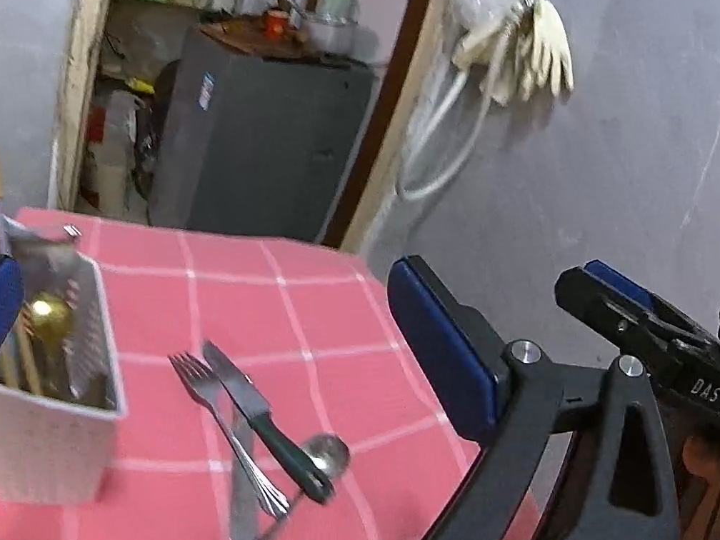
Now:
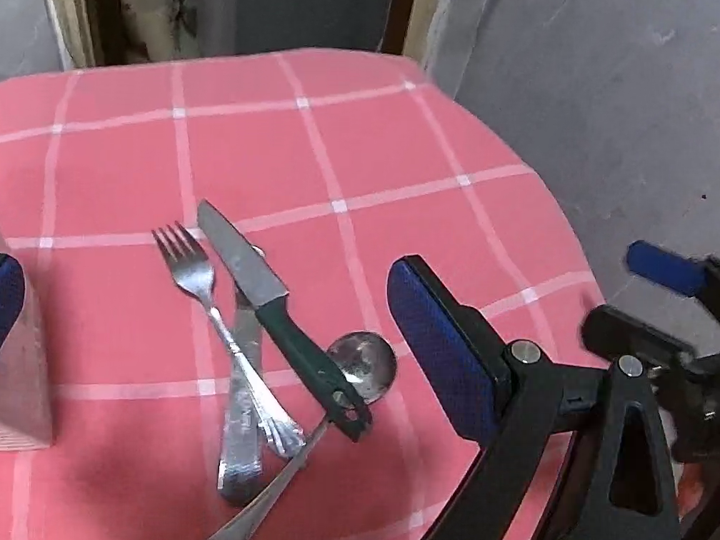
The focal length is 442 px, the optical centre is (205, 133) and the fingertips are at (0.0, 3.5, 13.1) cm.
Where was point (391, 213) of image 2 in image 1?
[343, 362]
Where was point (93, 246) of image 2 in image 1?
[122, 360]
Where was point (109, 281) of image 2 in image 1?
[136, 386]
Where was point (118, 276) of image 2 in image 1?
[143, 384]
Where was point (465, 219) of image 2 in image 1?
[395, 371]
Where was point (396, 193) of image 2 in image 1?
[347, 350]
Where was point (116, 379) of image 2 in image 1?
[145, 456]
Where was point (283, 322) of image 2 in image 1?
[268, 427]
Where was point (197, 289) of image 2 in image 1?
[205, 400]
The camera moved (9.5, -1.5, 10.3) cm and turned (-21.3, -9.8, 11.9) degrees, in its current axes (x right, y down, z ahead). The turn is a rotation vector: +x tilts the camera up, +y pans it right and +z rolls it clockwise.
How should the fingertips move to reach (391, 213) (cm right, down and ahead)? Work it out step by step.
Match in image 1: (343, 362)
Lens distortion: too large to triangulate
Estimated depth ~ 27.9 cm
Right of the camera ~ 12.7 cm
Down from the camera ~ 5.4 cm
Offset = (right, down, depth) - fingertips = (12.7, 5.4, 27.9) - (0.0, 3.5, 13.1) = (12.7, 1.9, 14.8) cm
Is that point where the fingertips would close? no
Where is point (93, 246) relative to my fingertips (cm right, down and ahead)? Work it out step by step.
Match in image 1: (122, 360)
Lens distortion: large, but it mostly cancels out here
Without the rotation = (122, 360) rotated by (21.3, 9.8, -11.9) degrees = (230, 181)
Parallax in x = 230 - 93 = 137 px
Pixels from centre = 230 - 205 = 25 px
Depth = (focal length * move right - pixels from centre * move ahead) / parallax = (442 * 9.5 - 25 * 10.3) / 137 = (4199 - 257.5) / 137 = 3941.5 / 137 = 28.8 cm
Right of the camera ~ -7.7 cm
Down from the camera ~ 7.7 cm
Offset = (right, down, depth) - fingertips = (-7.7, 7.7, 28.8) - (0.0, 3.5, 13.1) = (-7.7, 4.2, 15.7) cm
Is that point where the fingertips would close? no
